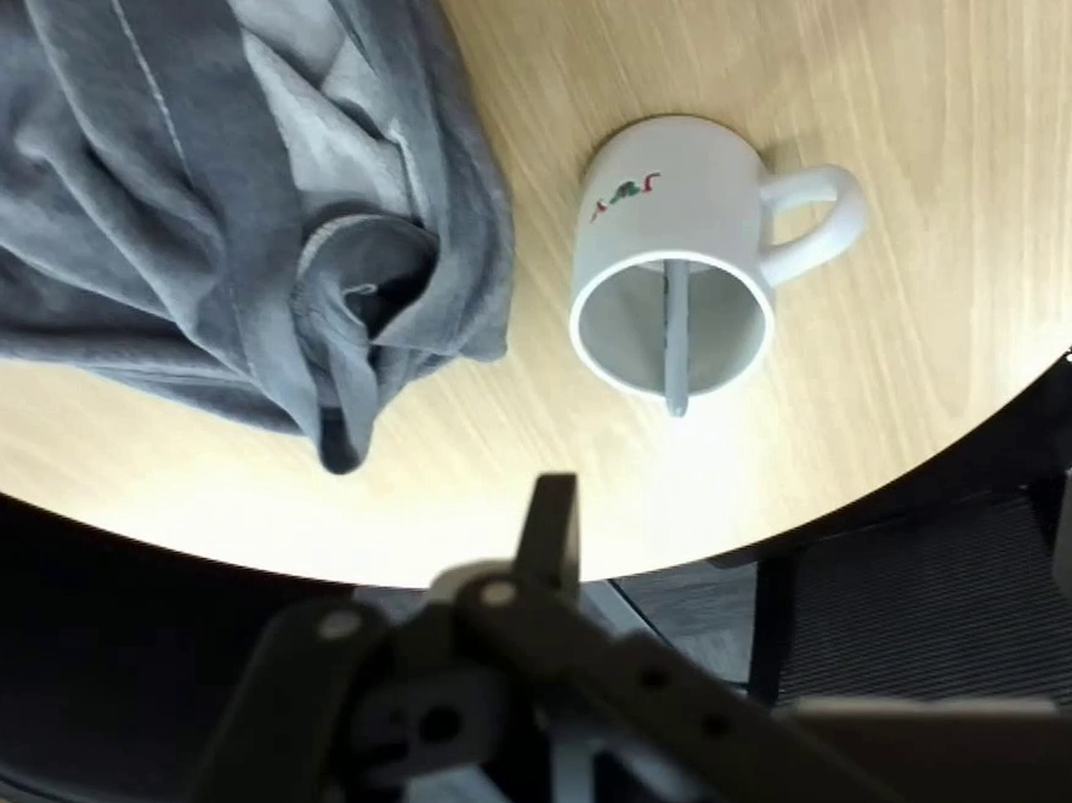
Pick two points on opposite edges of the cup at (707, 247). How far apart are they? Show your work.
Physical size: about 12.7 cm
Opposite edges: (654, 395), (746, 142)
Size in the image = sqrt((746 - 654)^2 + (395 - 142)^2) = 269 px
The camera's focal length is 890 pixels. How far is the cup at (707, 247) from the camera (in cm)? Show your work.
Depth = focal length * physical size / size in the image = 890 * 12.7 / 269 = 42.0 cm
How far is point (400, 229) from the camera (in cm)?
43.5
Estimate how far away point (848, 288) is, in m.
0.50
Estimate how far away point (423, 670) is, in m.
0.11
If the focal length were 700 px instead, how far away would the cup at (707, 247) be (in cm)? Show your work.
Depth = focal length * physical size / size in the image = 700 * 12.7 / 269 = 33.0 cm
